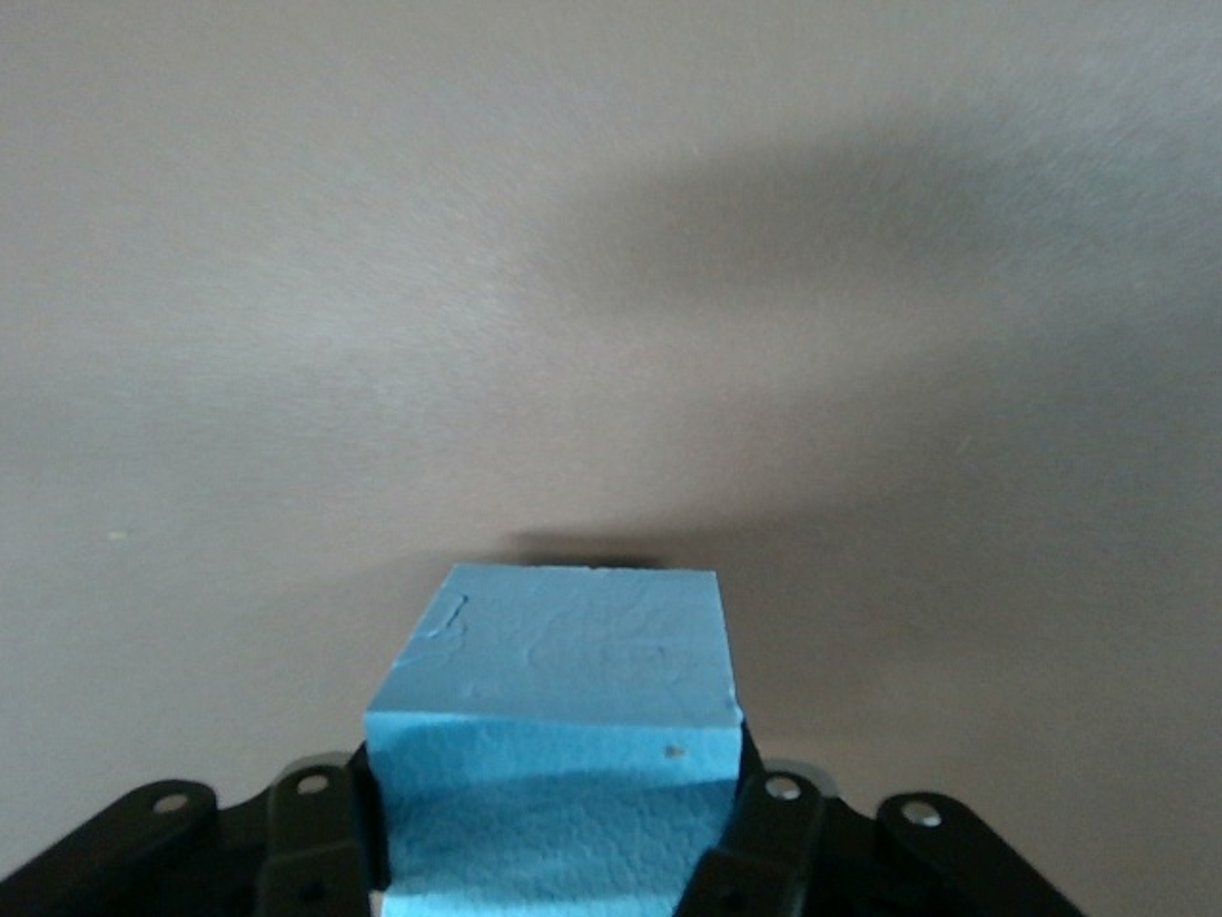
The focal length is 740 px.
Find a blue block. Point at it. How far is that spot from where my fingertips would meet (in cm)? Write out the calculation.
Where the fingertips would meet: pixel (570, 746), depth ≈ 16.4 cm
Blue block: pixel (554, 725), depth ≈ 11.7 cm
Ahead = object depth − fingertip depth = 11.7 − 16.4 = -4.7 cm
Right of the fingertips ≈ 0.0 cm
Down from the fingertips ≈ -2.1 cm
Total distance = √(ahead² + right² + down²) = √((-4.7)² + 0.0² + (-2.1)²) = 5.1 cm
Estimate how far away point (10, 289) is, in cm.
17.9
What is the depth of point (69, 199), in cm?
17.2
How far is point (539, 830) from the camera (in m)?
0.122
